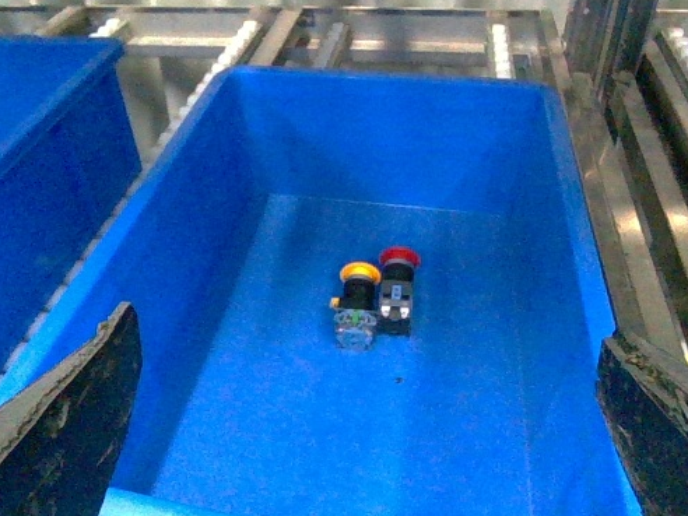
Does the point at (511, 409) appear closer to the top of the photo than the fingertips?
no
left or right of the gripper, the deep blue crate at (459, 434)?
right
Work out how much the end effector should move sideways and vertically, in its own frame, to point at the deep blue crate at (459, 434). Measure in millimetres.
102 mm right, then 304 mm down
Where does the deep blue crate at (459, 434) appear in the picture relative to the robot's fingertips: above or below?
below
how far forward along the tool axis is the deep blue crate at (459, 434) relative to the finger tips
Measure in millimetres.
approx. 223 mm
